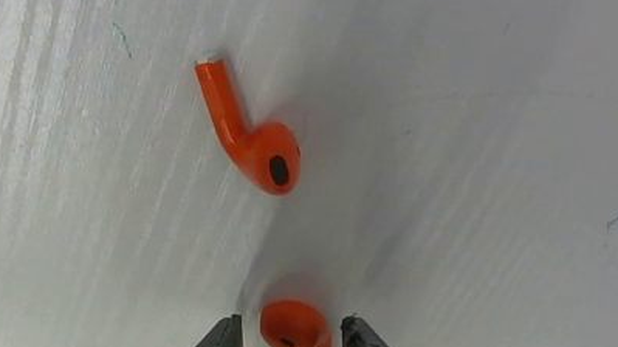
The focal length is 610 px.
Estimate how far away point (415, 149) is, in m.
0.139
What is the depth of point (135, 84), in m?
0.127
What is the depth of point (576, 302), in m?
0.163
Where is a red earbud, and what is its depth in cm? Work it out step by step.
Location: (264, 154)
Edges: (200, 83), (296, 181)
Size in pixels = √((296 - 200)² + (181 - 83)²) = 137 px
Real size ≈ 2.9 cm
Distance from the camera = focal length × real size / size in pixels = 610 × 2.9 / 137 = 12.9 cm
